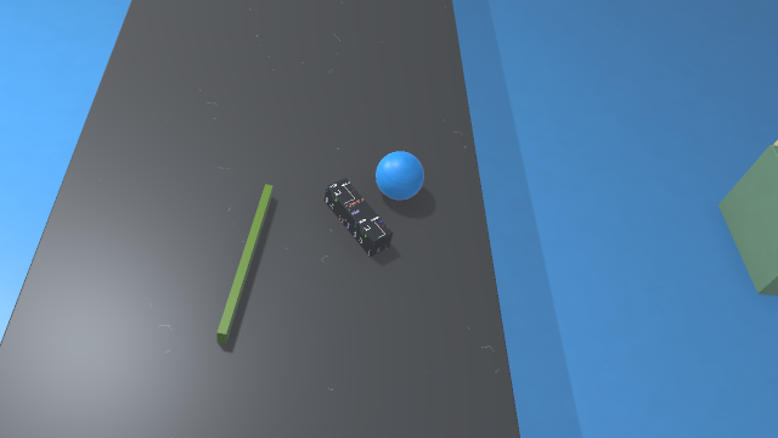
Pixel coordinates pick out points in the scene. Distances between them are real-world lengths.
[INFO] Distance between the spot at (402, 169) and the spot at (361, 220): 0.091 metres
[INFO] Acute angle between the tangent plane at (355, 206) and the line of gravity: 89 deg
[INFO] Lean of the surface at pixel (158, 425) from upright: 90 deg
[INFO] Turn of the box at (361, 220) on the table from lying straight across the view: 53 deg
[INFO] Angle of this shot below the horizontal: 49 deg
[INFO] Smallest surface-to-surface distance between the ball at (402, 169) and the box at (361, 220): 0.035 metres
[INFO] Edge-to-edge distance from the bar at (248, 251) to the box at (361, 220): 0.070 metres
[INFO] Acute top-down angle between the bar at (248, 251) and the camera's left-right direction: 83 deg
